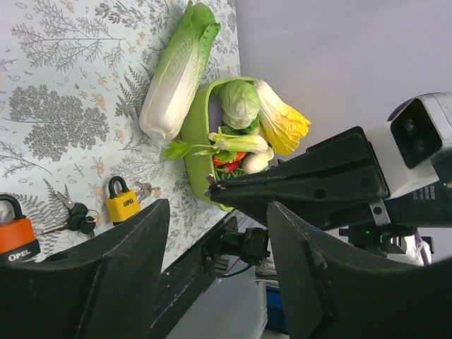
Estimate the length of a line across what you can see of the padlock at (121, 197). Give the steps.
True span ≈ 4.4 cm
Opposite edges: (107, 203), (135, 193)
Span in pixels = √((135 − 107)² + (203 − 193)²) = 30 px
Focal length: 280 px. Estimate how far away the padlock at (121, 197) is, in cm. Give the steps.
Depth = focal length × true span ÷ span in pixels = 280 × 4.4 ÷ 30 = 41.1 cm
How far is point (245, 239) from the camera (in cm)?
69.1
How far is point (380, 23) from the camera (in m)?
0.70
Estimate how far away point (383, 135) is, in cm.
20.8
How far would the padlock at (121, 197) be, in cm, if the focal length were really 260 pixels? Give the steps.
Depth = focal length × true span ÷ span in pixels = 260 × 4.4 ÷ 30 = 38.1 cm
